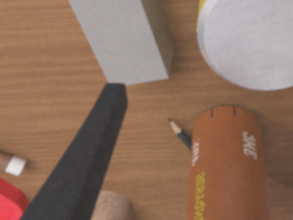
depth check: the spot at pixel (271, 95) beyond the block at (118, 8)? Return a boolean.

True

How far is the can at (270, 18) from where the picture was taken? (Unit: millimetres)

Roughly 184 mm from the viewpoint.

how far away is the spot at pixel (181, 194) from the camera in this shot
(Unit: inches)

Approximately 14.3 in.

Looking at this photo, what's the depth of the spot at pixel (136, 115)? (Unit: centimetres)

Estimated at 29.9 cm.

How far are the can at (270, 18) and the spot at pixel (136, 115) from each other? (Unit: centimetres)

Somewhere around 14.6 cm.

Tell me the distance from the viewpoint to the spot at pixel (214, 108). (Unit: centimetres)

About 27.4 cm from the camera.

